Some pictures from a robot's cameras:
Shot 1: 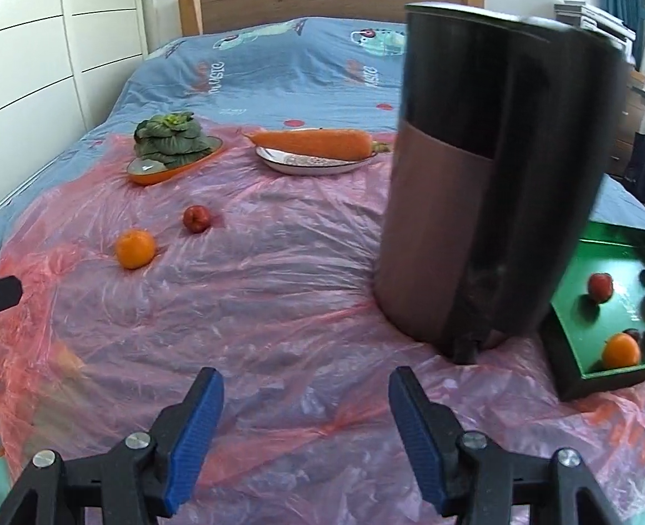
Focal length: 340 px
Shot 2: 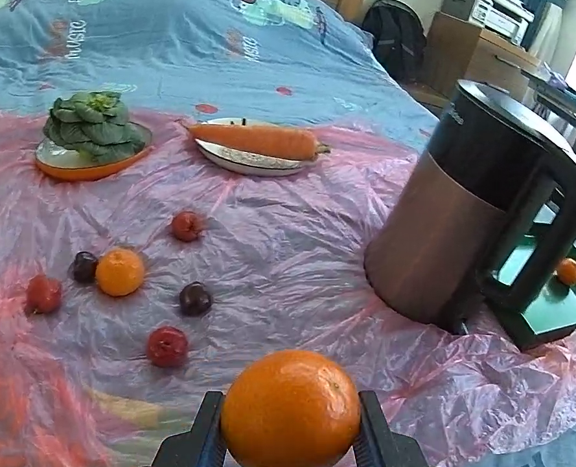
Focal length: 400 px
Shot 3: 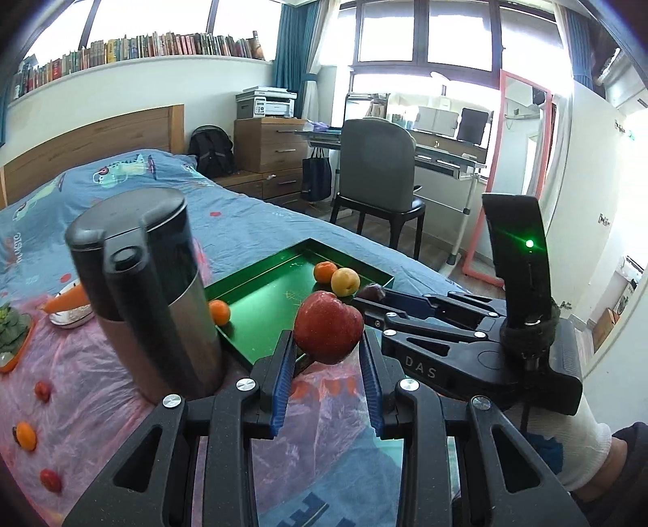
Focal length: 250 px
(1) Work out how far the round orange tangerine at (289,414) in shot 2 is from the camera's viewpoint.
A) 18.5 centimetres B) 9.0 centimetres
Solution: B
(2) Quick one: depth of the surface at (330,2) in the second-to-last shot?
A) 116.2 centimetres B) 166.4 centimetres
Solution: B
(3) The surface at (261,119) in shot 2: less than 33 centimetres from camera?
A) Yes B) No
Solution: B
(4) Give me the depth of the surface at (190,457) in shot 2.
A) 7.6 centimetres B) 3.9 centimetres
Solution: A
